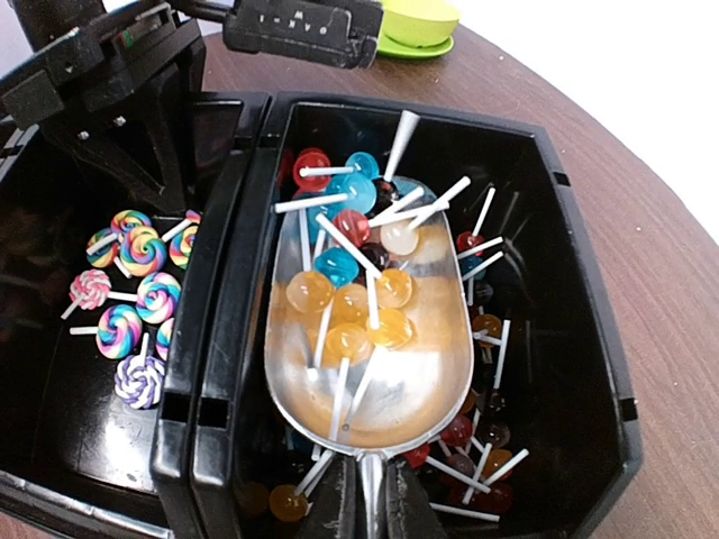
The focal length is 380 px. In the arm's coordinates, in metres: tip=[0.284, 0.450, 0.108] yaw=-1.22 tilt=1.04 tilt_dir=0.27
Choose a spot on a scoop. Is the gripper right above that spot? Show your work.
Scoop: pixel (418, 387)
Where the gripper would land: (371, 471)
Offset right in the picture ≈ 0.014 m
Offset up in the picture ≈ 0.025 m
Picture right, in the arm's axes = (cos(yaw), sin(yaw)) = (cos(-1.22), sin(-1.22)) = (0.344, -0.939)
Picture up, in the arm's axes = (-sin(yaw), cos(yaw)) = (0.939, 0.344)
Move = offset right × picture right + offset up × picture up = 0.014 × (0.344, -0.939) + 0.025 × (0.939, 0.344) = (0.028, -0.005) m
Goal = tip + move = (0.284, 0.450) + (0.028, -0.005) = (0.312, 0.445) m
Length of the move = √(0.028² + (-0.005)²) = 0.028 m
Lined up (within 0.02 m)? 0.028 ≥ 0.02, so no
